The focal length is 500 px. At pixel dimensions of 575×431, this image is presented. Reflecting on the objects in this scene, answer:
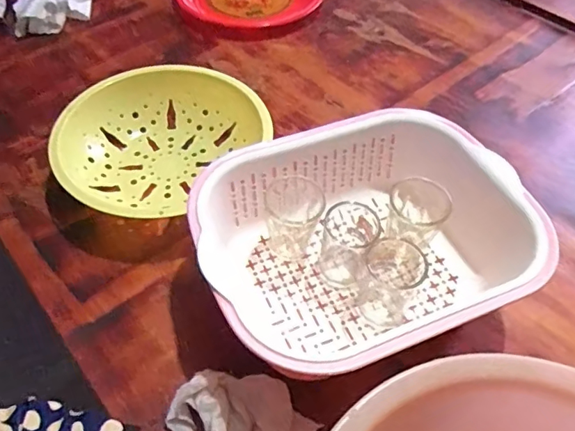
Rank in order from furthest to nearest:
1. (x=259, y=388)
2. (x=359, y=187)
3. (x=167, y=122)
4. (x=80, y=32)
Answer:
(x=80, y=32), (x=167, y=122), (x=359, y=187), (x=259, y=388)

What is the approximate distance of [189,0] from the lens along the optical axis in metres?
0.883

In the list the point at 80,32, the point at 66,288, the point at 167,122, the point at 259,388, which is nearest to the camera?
the point at 259,388

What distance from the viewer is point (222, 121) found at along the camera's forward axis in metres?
0.661

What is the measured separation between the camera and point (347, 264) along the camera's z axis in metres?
0.536

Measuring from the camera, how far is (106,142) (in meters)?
0.635

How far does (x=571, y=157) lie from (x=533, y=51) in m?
0.252

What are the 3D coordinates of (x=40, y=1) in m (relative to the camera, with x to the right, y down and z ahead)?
(-0.416, -0.360, 0.803)

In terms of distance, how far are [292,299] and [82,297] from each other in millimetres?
218

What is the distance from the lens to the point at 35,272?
0.532 m

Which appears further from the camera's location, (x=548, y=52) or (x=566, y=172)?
(x=548, y=52)

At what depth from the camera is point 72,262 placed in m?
0.543

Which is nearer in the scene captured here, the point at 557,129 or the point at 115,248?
the point at 115,248

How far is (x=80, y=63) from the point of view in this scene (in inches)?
29.70

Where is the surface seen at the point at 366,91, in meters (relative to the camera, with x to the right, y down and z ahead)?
(0.117, -0.185, 0.742)

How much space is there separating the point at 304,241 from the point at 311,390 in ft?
0.480

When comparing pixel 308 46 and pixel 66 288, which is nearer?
pixel 66 288

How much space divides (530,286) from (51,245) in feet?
1.575

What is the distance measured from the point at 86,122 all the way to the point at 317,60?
0.361 metres

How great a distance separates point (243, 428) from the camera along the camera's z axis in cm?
43.3

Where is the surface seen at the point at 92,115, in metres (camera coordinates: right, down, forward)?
(-0.250, -0.128, 0.624)

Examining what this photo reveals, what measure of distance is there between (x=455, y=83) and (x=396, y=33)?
0.155 m

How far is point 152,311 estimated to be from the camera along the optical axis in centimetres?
50.8
